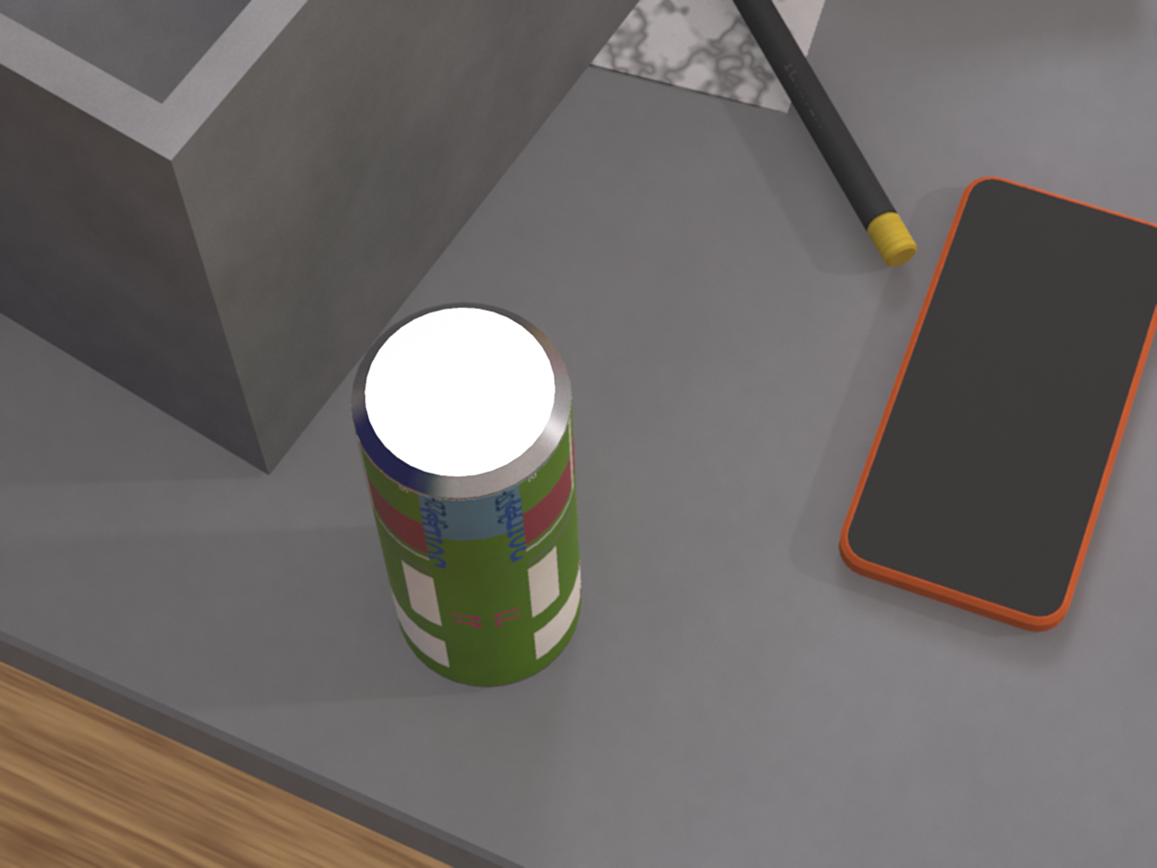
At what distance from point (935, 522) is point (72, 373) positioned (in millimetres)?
263

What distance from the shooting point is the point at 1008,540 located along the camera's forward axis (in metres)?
0.693

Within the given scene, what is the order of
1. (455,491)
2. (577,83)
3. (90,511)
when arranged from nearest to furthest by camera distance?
(455,491) → (90,511) → (577,83)

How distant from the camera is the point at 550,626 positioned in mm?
659

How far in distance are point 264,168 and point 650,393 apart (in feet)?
0.539

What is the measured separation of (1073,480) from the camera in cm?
70.1

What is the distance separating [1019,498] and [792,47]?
16.8 cm

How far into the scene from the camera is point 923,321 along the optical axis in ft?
2.381

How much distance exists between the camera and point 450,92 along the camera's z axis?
68.9 cm

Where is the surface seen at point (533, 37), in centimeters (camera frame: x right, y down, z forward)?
(-1.3, -11.9, 72.3)

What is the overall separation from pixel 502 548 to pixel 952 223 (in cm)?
21.8

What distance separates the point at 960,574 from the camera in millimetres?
689

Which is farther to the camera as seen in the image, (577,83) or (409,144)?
(577,83)

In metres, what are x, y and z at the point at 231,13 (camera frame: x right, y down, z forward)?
(-0.113, -0.137, 0.786)

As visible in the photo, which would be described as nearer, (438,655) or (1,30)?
(1,30)

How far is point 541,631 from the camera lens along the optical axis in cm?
65.7

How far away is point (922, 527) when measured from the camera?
695 mm

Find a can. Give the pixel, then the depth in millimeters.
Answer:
(472, 489), 567 millimeters
